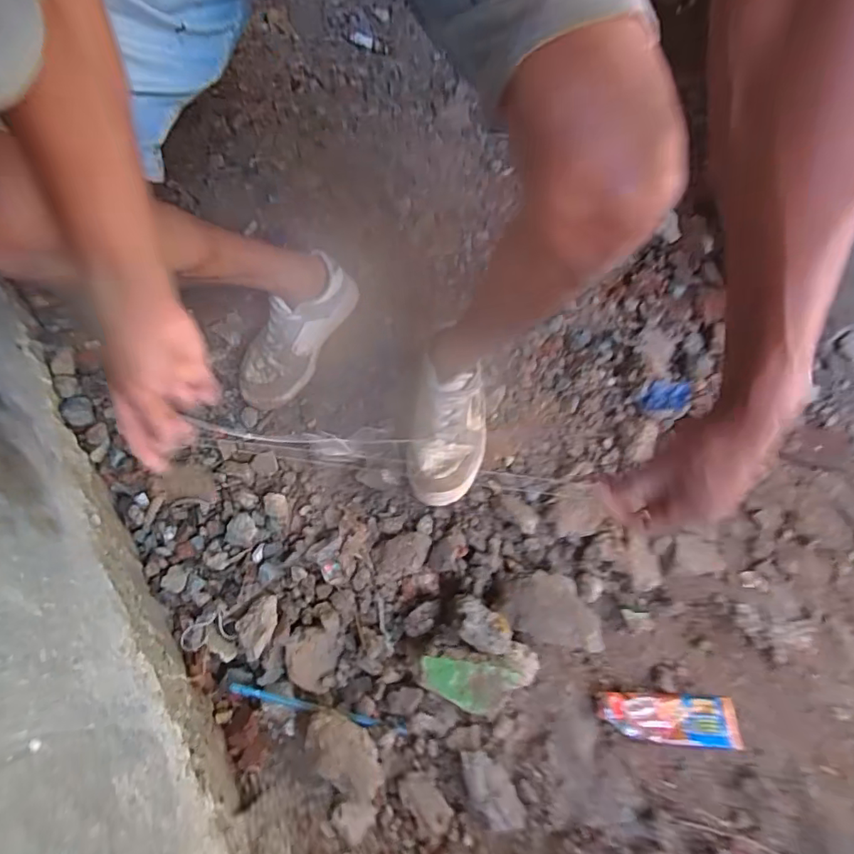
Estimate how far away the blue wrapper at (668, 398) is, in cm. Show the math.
Opposite edges: (639, 397), (691, 397)
Actual size: about 7.6 cm
Size in pixels = 691 - 639 = 52 px
Focal length: about 500 px
Depth = focal length * actual size / size in pixels = 500 * 7.6 / 52 = 73.1 cm
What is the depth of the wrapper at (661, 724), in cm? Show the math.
Opposite edges: (598, 716), (738, 724)
Actual size: about 16.5 cm
Size in pixels = sqrt((738 - 598)^2 + (724 - 716)^2) = 140 px
Depth = focal length * actual size / size in pixels = 500 * 16.5 / 140 = 58.9 cm
